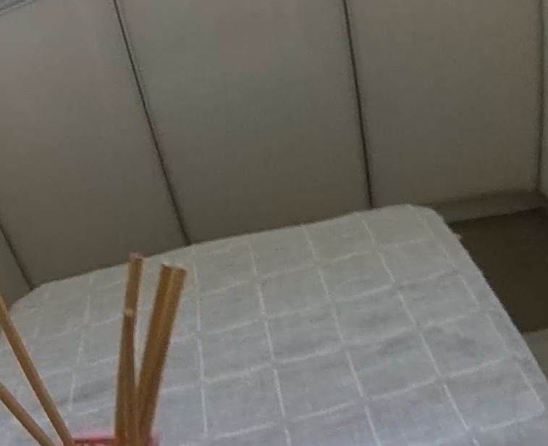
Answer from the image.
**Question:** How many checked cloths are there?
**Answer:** One

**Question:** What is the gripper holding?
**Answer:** Can't tell; no gripper is visible

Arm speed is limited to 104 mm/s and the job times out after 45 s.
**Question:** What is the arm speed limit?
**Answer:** 104 mm/s

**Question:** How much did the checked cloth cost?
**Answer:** Can't tell from the photo

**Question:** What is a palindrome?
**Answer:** A palindrome is a word or phrase that reads the same forwards and backwards.

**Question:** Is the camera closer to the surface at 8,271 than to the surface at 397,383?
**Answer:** no

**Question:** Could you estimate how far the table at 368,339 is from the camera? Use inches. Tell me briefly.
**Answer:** The z-distance from the camera to the table at 368,339 is 20 inches.

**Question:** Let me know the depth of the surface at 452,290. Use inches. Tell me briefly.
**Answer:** From the viewpoint of this photo, the surface at 452,290 is 21 inches away.

